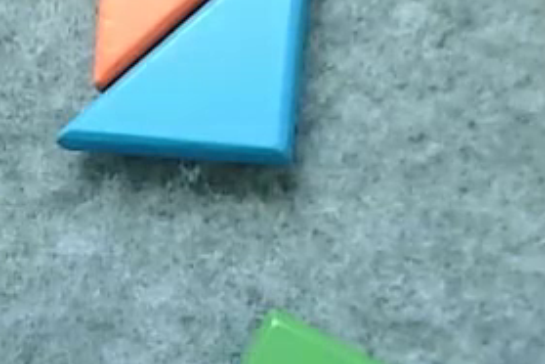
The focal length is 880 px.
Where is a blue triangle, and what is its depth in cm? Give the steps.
Position in the image: (213, 94)
Edges: (180, 27), (292, 156)
Size in pixels = sqrt((292 - 180)**2 + (156 - 27)**2) = 171 px
Real size ~ 2.5 cm
Distance = focal length * real size / size in pixels = 880 * 2.5 / 171 = 12.9 cm
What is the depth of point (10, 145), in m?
0.139
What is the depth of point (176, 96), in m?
0.126
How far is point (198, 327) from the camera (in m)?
0.132
